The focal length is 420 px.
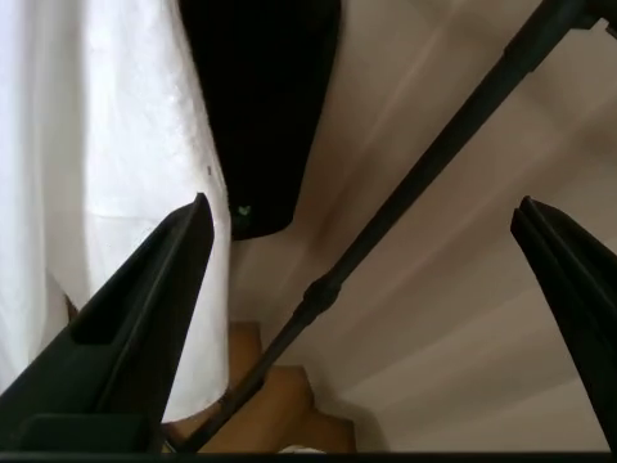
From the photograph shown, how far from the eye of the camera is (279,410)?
3.882ft

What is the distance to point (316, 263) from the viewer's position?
95.9 centimetres

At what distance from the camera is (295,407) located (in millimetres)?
1203

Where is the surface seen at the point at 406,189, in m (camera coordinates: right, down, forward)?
(0.078, -0.033, 0.325)

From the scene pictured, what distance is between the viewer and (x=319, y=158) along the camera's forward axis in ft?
2.511

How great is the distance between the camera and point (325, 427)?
120.1 centimetres

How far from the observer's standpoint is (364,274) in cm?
82.4

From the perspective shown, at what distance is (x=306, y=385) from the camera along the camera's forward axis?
1244mm

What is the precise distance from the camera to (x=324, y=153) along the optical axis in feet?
2.475

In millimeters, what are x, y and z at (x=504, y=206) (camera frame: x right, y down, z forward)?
(262, -34, 537)

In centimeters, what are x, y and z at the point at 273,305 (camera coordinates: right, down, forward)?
(-9.9, 21.2, 120.5)

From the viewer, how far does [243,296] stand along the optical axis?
50.87 inches
